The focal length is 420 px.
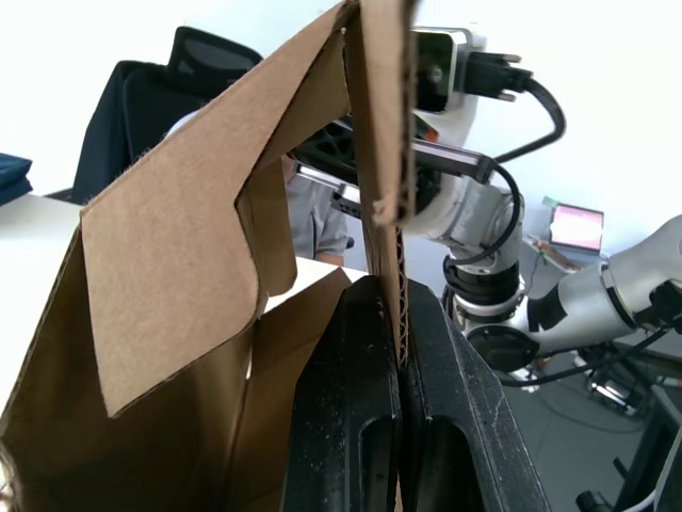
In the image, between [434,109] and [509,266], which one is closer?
[434,109]

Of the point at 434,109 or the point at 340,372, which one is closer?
the point at 340,372

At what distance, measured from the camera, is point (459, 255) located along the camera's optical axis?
1.057 feet

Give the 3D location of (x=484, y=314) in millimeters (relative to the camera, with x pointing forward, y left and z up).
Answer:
(365, -124, -52)

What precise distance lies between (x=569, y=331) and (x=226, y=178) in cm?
36.7

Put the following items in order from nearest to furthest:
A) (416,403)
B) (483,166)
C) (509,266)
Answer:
(416,403) < (483,166) < (509,266)

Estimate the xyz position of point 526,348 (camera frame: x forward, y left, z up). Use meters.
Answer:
(0.374, -0.165, -0.084)

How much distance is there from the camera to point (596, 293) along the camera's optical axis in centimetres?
34.1

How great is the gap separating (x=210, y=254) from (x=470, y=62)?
17.6 centimetres

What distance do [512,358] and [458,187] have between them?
19.8cm

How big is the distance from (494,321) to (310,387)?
0.340m

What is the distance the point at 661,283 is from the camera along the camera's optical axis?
0.305 meters

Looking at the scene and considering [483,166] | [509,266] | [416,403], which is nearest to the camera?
[416,403]

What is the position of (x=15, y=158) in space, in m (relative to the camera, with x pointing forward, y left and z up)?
(0.577, 0.453, 0.132)

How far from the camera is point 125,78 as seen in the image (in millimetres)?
897

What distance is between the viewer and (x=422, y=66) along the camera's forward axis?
0.204 metres

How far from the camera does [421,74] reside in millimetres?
208

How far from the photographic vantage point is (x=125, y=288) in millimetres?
75

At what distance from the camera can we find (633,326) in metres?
0.326

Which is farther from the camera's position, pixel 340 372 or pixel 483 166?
pixel 483 166

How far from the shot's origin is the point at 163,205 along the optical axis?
7.3 centimetres

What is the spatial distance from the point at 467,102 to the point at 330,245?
0.821 m

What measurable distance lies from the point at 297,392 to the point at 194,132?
1.81 inches
